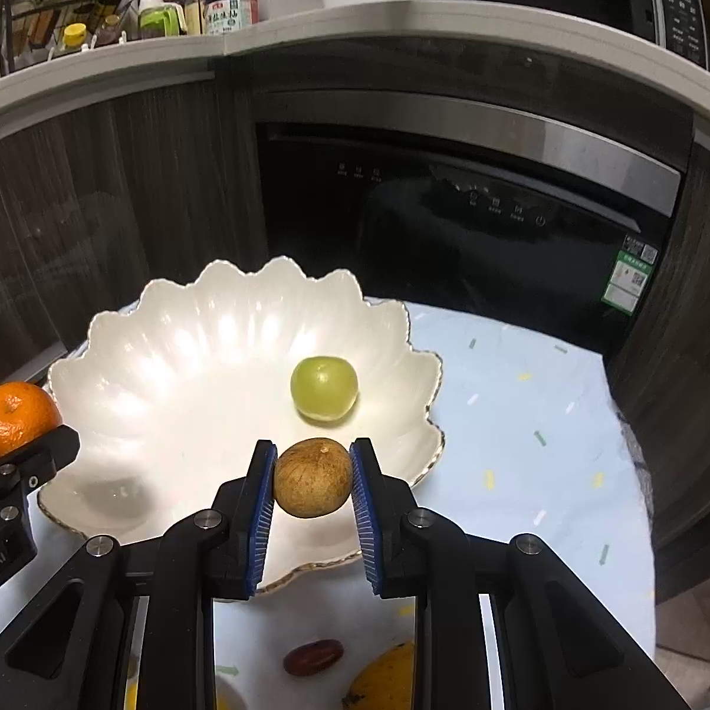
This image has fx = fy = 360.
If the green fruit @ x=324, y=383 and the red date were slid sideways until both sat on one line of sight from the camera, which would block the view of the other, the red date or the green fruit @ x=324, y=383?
the red date
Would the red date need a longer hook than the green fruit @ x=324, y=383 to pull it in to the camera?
no
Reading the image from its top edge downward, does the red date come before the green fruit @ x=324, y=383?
no
